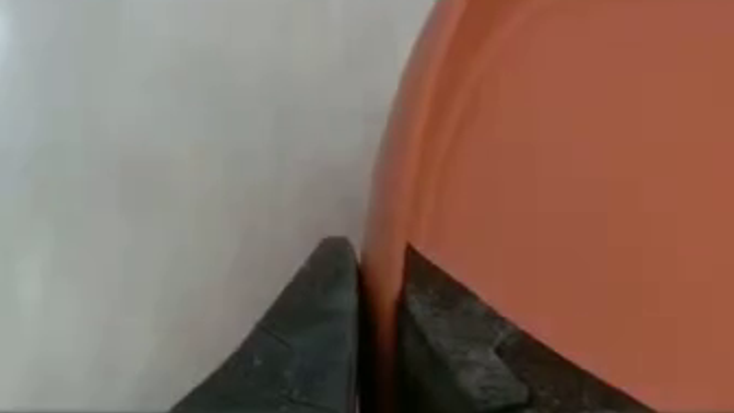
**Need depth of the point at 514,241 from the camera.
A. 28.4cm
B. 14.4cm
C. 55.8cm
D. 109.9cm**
B.

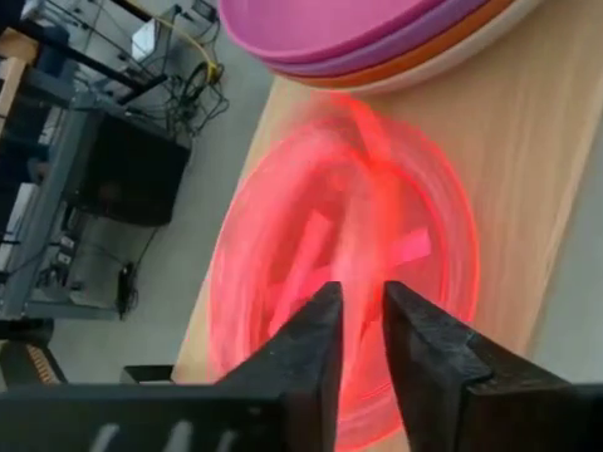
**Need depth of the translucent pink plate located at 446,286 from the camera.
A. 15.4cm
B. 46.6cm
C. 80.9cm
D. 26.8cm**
A.

